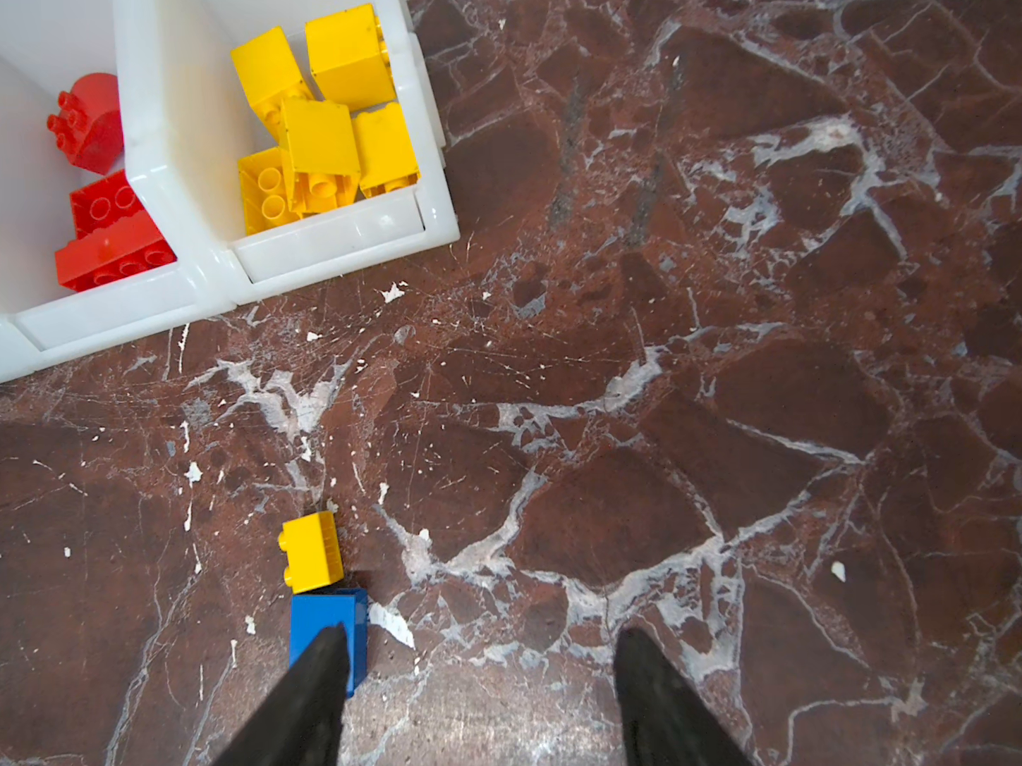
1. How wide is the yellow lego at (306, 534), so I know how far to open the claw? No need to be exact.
24 millimetres
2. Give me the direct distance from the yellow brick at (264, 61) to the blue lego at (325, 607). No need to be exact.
269 millimetres
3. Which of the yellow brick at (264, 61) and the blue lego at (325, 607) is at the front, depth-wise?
the blue lego
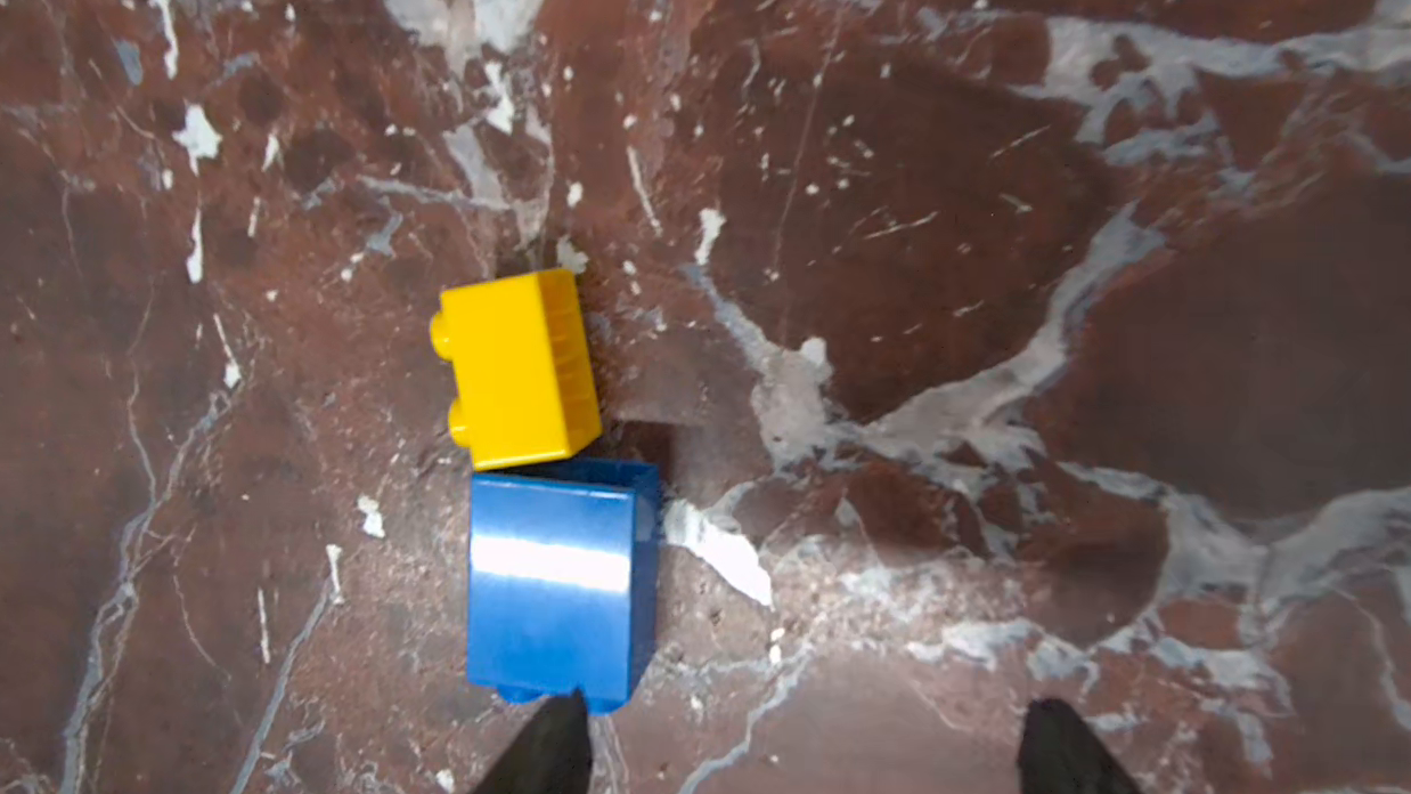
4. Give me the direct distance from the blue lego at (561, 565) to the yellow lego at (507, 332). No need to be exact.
41 millimetres
